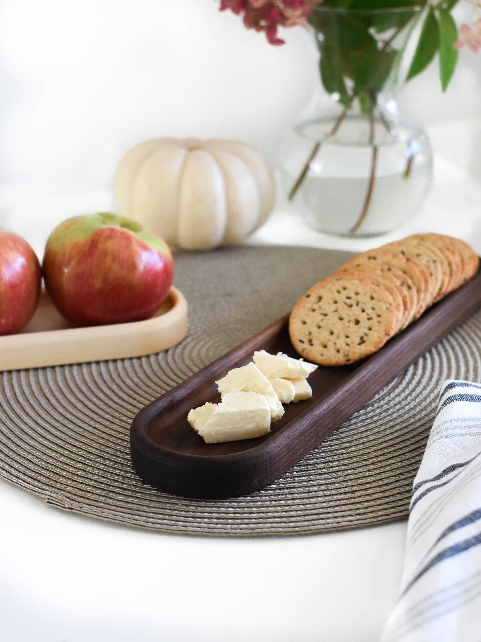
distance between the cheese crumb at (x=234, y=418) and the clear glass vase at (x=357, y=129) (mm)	346
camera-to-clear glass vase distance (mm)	843
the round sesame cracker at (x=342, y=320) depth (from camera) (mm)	666
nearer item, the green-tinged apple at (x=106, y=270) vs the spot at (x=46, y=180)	green-tinged apple at (x=106, y=270)
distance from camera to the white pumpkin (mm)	830
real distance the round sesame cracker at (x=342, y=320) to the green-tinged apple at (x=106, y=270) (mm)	142
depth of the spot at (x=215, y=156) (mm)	850
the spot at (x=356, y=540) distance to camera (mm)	546
